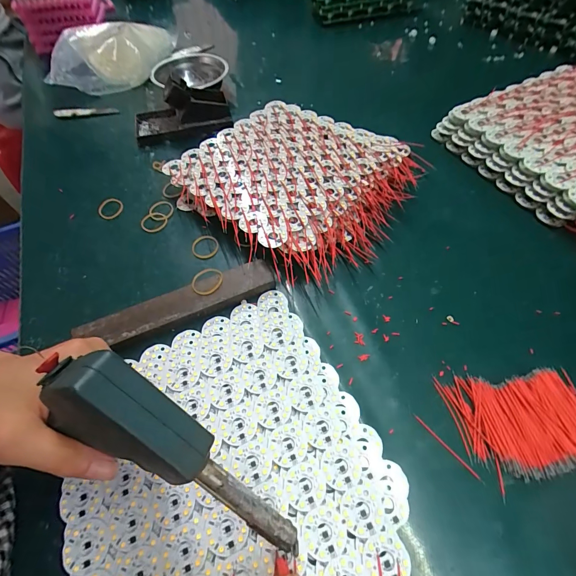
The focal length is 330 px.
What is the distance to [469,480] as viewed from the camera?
250 millimetres

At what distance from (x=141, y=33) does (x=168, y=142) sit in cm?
26.9

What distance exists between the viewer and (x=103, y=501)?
0.244 meters

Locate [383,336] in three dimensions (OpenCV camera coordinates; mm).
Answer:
(93, 47, 319)

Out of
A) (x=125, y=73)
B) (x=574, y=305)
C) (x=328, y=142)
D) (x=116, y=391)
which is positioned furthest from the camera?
(x=125, y=73)

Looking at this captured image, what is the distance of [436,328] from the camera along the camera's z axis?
1.056 feet

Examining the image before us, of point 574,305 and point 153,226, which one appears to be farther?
point 153,226

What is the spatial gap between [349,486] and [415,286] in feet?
0.661

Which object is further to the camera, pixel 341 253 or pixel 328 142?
pixel 328 142

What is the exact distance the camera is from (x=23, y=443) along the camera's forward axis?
17.9 centimetres

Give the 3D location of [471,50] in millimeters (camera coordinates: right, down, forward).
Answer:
(358, -463, 638)

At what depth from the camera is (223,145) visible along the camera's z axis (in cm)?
44.0

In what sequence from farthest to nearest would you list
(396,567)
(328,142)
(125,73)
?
(125,73) → (328,142) → (396,567)

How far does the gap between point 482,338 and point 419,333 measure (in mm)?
59

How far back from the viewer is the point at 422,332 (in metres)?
0.320

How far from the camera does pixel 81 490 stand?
246 millimetres

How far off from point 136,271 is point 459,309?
0.346 metres

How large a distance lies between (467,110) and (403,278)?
0.272 metres

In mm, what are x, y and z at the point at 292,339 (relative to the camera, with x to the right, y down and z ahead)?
(4, 50, 314)

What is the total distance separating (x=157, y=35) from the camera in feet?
2.046

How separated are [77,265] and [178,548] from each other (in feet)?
0.988

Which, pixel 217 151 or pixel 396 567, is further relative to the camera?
pixel 217 151

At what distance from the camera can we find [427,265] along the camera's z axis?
1.176ft
